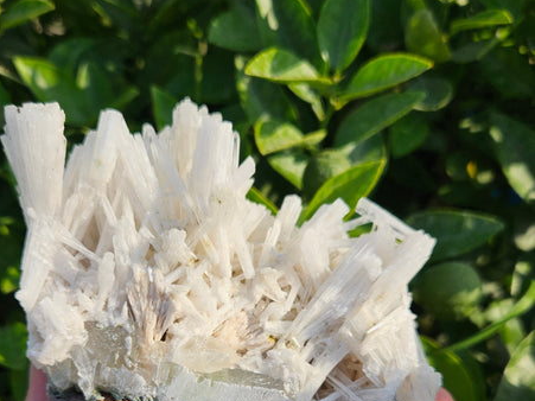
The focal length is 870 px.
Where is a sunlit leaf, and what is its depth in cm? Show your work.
Pixel: (456, 230)
Edge pixels: (407, 221), (500, 231)
Span in pixels = √((500 − 407)² + (231 − 221)²) = 94 px
Real span ≈ 3.2 cm
Distance from the camera = focal length × real span ÷ span in pixels = 870 × 3.2 ÷ 94 = 29.6 cm
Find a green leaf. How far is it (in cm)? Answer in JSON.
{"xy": [459, 387], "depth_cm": 30.3}
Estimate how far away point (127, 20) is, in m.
0.327
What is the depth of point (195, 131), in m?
0.258
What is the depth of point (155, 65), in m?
0.326
